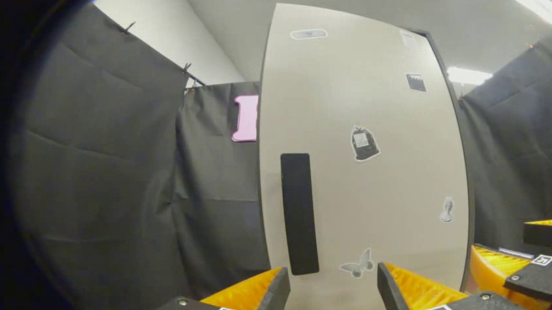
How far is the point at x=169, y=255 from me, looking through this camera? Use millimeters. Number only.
245

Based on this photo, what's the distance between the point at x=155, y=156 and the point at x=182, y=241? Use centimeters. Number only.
14.3

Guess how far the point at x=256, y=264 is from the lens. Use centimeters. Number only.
25.9

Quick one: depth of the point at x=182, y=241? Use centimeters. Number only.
26.7

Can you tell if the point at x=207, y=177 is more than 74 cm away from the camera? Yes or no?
No.

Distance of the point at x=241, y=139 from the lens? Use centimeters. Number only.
33.3

